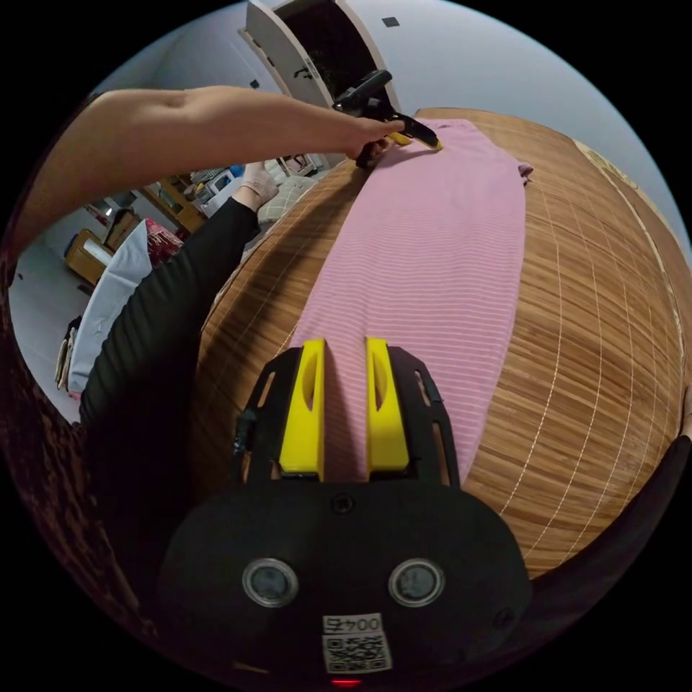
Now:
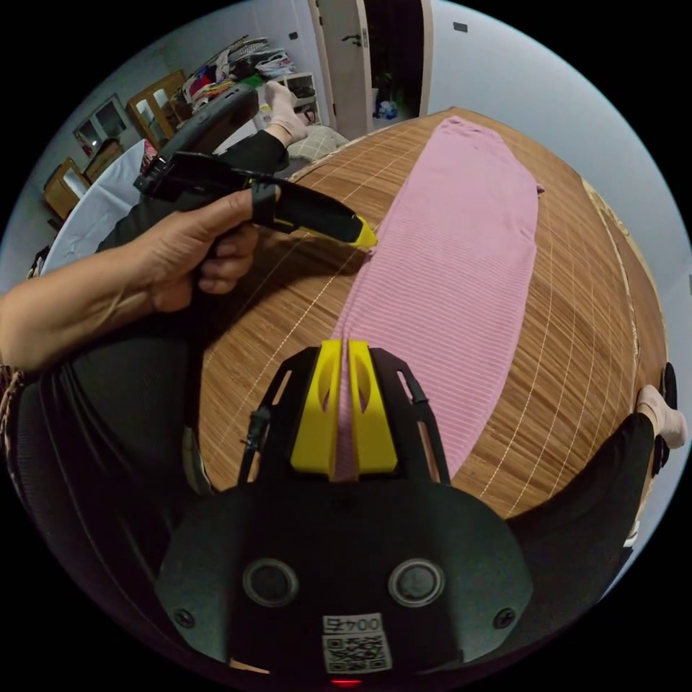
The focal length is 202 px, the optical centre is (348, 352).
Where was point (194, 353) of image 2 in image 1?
[181, 444]
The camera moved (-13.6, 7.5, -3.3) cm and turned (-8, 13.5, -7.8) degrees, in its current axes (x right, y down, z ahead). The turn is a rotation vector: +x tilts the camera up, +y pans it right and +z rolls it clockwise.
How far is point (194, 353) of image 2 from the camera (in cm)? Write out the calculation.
Same point in image 1: (181, 444)
Lens distortion: too large to triangulate
Depth by eye: about 21.3 cm
